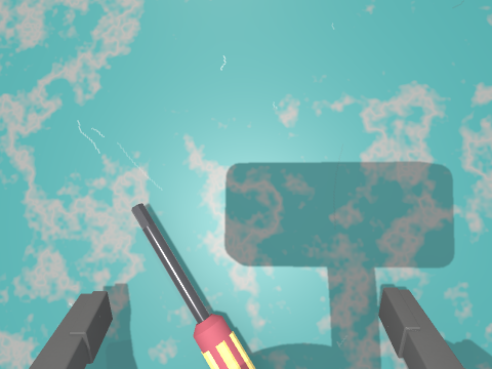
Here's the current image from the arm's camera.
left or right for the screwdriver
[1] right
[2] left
2
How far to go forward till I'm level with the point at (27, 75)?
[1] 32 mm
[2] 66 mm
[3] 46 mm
2
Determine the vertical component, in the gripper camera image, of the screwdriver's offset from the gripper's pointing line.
6 mm down
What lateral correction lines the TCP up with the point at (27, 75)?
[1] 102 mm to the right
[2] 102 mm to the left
2
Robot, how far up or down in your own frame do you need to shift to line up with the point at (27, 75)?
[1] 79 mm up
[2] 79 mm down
1
